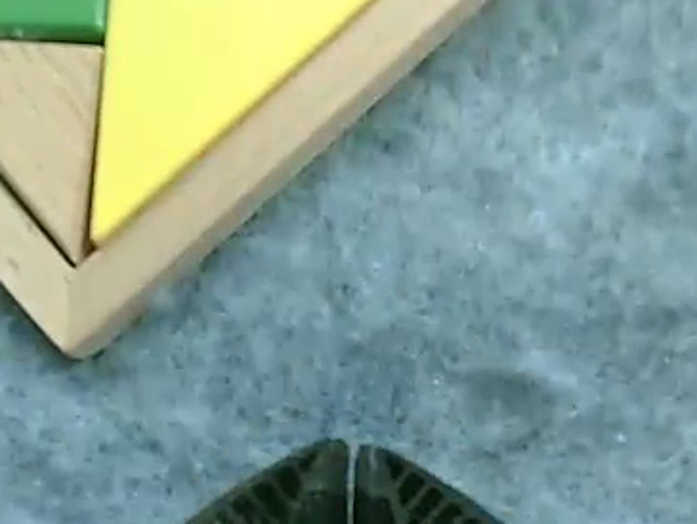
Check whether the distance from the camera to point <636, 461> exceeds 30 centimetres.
no
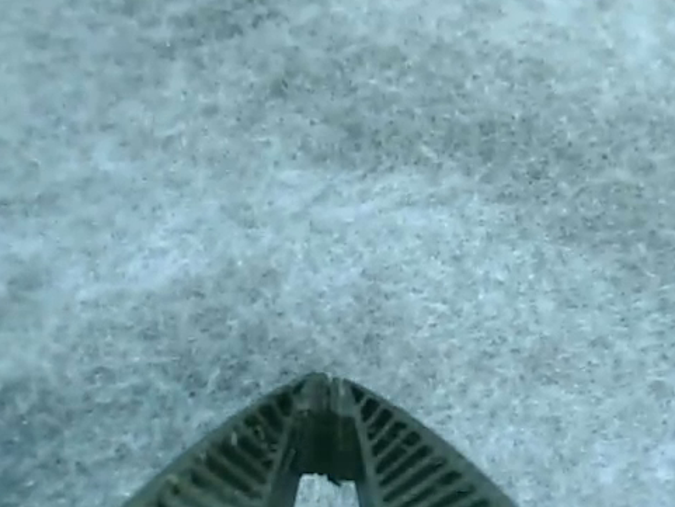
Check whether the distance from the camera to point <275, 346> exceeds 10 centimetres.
yes
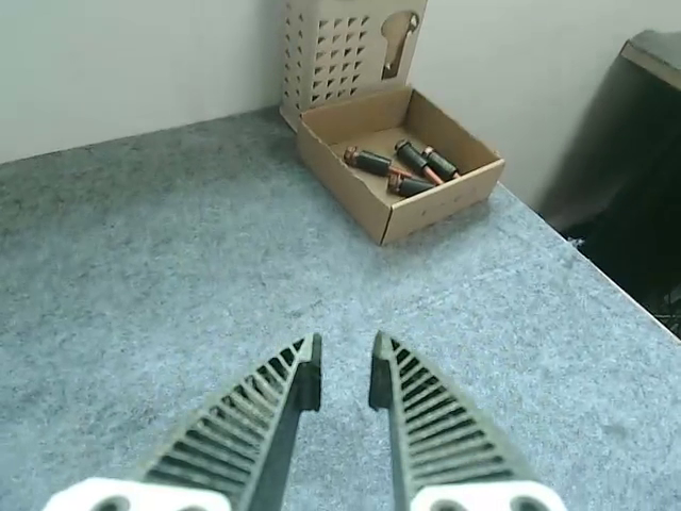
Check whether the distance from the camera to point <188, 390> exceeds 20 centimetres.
yes
